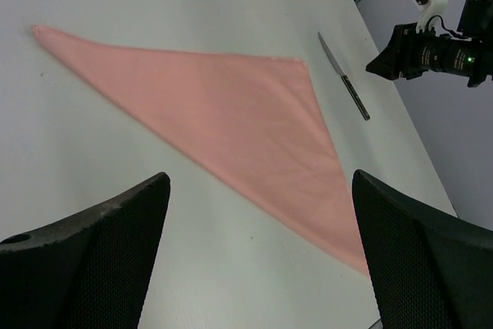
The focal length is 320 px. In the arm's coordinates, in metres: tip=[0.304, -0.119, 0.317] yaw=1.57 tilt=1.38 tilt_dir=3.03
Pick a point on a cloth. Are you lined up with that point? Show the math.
Cloth: pixel (242, 115)
Going straight down, the gripper lands at: (134, 250)
Offset right in the picture ≈ 0.141 m
Offset up in the picture ≈ 0.227 m
Picture right, in the arm's axes = (cos(yaw), sin(yaw)) = (cos(1.57), sin(1.57)) = (0.001, 1.000)
Picture up, in the arm's axes = (-sin(yaw), cos(yaw)) = (-1.000, 0.001)
Move = offset right × picture right + offset up × picture up = 0.141 × (0.001, 1.000) + 0.227 × (-1.000, 0.001) = (-0.227, 0.141) m
Target = tip + move = (0.304, -0.119) + (-0.227, 0.141) = (0.077, 0.022) m
Distance to move = √((-0.227)² + 0.141²) = 0.267 m
Lined up (within 0.02 m)? 0.267 ≥ 0.02, so no
